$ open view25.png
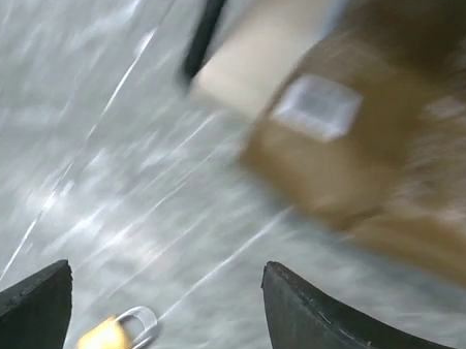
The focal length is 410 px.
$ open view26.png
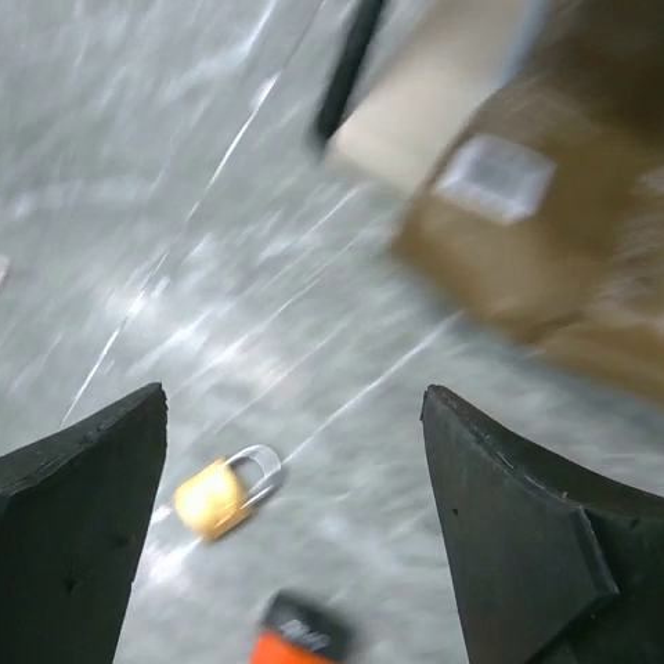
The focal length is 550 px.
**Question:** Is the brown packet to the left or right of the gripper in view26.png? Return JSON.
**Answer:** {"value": "right"}

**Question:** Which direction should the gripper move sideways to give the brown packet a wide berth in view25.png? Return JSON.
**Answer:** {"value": "left"}

